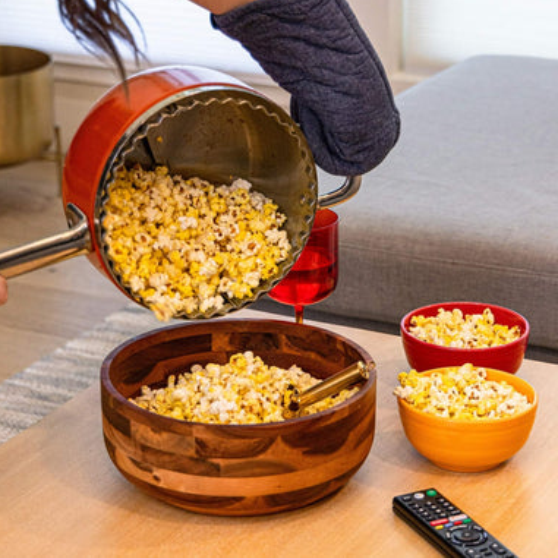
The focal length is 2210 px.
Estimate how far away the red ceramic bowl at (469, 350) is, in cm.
245.1
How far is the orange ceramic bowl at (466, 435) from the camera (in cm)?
230.0
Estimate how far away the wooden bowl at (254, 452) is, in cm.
221.5
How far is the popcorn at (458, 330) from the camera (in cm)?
249.5
